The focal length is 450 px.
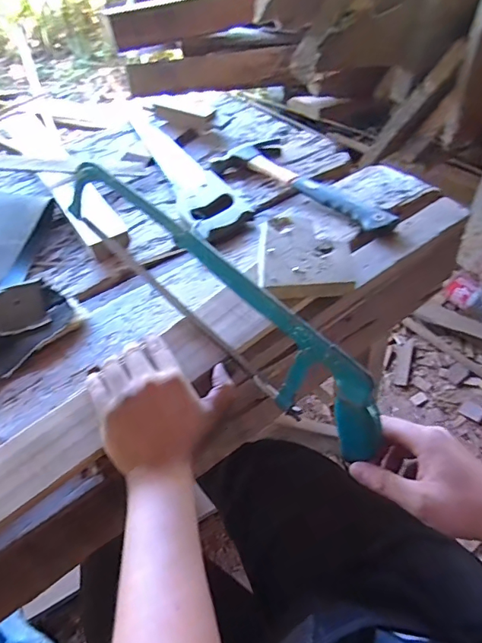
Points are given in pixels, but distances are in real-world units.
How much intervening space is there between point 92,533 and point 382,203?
573 mm

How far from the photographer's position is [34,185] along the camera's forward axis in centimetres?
76.9

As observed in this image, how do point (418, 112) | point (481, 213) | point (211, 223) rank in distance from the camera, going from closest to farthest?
point (211, 223)
point (418, 112)
point (481, 213)

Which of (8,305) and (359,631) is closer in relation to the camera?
(359,631)

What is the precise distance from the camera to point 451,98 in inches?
45.51

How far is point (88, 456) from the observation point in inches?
16.30

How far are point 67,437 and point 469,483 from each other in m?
0.351

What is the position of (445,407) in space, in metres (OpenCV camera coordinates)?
(0.564, 0.236, 1.236)

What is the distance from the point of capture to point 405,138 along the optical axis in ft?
4.563

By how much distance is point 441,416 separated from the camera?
48.30 inches

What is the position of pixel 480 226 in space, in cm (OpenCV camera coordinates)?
(77.7, -31.0, 145.3)

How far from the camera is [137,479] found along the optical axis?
0.396 m

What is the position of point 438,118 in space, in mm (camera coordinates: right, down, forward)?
(552, -569, 1251)

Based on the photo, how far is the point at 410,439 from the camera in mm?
386

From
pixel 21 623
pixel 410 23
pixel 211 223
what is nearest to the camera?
pixel 211 223

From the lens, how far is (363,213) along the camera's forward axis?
2.025 feet

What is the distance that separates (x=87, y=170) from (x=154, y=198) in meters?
0.238

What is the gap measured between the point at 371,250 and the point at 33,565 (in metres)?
0.527

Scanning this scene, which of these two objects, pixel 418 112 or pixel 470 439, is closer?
pixel 470 439

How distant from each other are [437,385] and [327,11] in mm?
1103

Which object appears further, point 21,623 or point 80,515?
point 21,623

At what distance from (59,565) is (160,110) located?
77.6cm

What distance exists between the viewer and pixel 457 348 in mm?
1333
